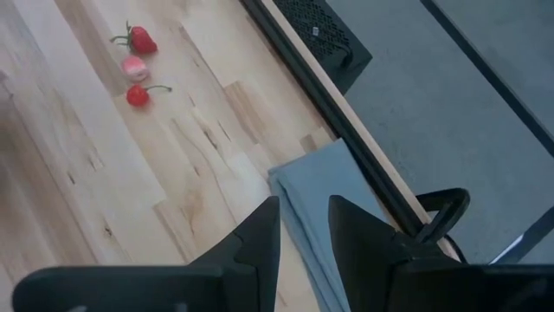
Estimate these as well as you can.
<question>closer to camera: pixel (486,37) or pixel (318,173)?</question>
<answer>Pixel (318,173).</answer>
<question>Determine whether pixel (173,128) is positioned farther from the camera than pixel (354,226).</question>
<answer>Yes.</answer>
<question>Give me the range from the camera to pixel (501,76). No need to be exact.</question>
<answer>5 feet.</answer>
<question>Range to pixel (445,61)? No need to be exact.</question>
<answer>5 feet.</answer>
<question>What's the distance to pixel (503,177) from the camera position? No need to be exact.</question>
<answer>5 feet.</answer>
<question>How much distance lies between pixel (318,173) and pixel (503,177), point to point? No need to be exact.</question>
<answer>5 feet.</answer>
